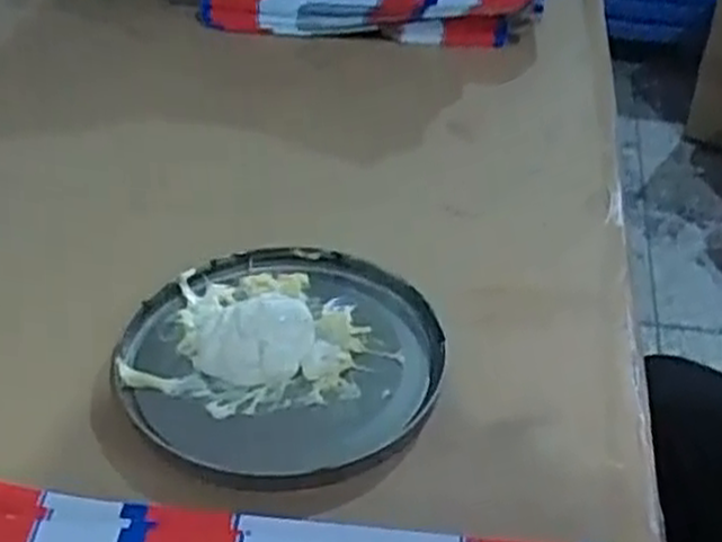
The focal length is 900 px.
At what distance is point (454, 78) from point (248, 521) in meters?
0.49

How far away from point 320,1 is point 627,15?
4.855 feet

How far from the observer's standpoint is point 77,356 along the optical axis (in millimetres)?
759

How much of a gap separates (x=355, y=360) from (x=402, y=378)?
1.08 inches

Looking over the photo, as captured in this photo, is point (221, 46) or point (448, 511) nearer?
point (448, 511)

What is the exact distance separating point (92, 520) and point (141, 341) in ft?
0.37

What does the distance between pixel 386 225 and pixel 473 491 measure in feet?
0.70

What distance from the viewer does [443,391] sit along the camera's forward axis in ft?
1.48

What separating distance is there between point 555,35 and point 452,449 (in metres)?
0.48

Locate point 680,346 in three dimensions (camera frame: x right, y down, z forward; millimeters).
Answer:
(574, 136, 1613)

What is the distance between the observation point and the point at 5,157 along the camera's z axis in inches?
25.54

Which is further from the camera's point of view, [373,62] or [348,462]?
[373,62]

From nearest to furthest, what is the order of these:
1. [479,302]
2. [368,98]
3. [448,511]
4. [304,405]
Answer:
[448,511] < [304,405] < [479,302] < [368,98]

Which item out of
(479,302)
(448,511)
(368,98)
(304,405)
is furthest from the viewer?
(368,98)

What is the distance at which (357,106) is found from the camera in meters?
0.80

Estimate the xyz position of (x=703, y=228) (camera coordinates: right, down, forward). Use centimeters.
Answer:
(71.4, -8.9, 188.2)

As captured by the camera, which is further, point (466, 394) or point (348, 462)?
point (466, 394)

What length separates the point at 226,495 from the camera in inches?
15.99

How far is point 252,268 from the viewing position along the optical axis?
1.737 ft

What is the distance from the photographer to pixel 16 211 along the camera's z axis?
2.190 feet

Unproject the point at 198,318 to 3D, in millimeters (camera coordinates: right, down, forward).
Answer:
(-90, 26, 498)

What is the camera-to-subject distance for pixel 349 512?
1.318ft

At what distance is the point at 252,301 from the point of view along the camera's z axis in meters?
0.48
